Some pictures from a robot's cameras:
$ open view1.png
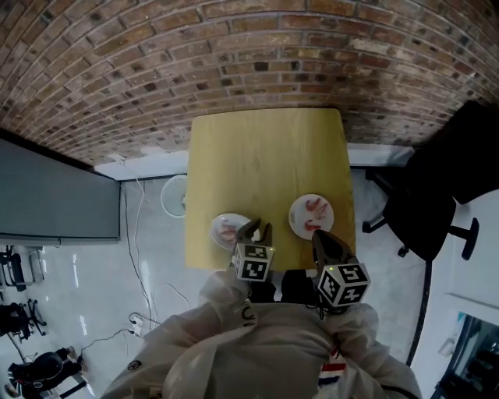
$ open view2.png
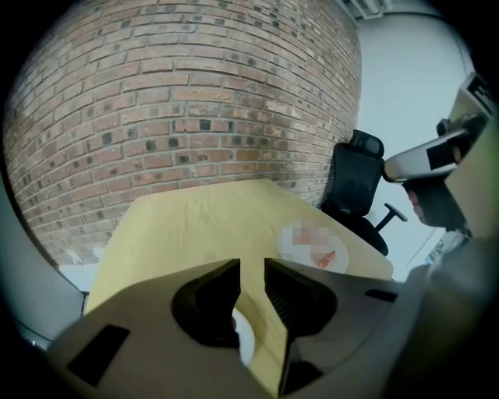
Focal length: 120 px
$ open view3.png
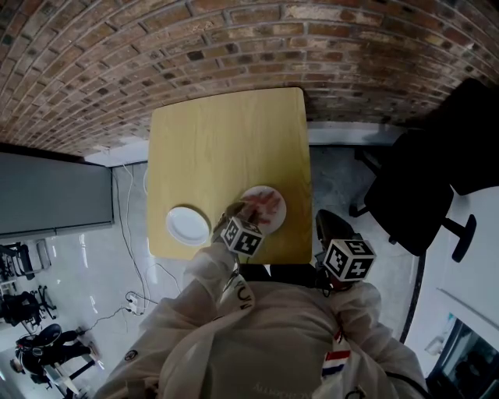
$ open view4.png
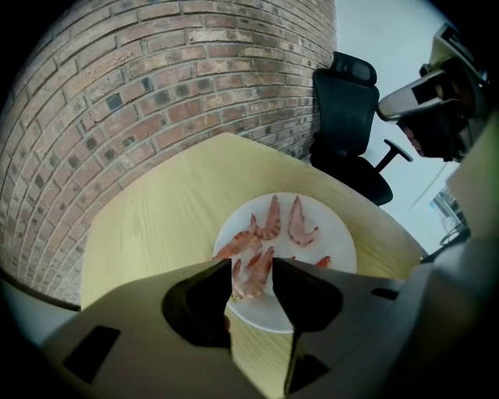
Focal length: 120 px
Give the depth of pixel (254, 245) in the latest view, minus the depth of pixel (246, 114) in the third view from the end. -298 millimetres
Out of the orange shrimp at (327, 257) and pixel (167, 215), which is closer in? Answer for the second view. the orange shrimp at (327, 257)
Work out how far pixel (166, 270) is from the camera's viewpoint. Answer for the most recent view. 120 millimetres
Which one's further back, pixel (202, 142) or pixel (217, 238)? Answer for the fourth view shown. pixel (202, 142)
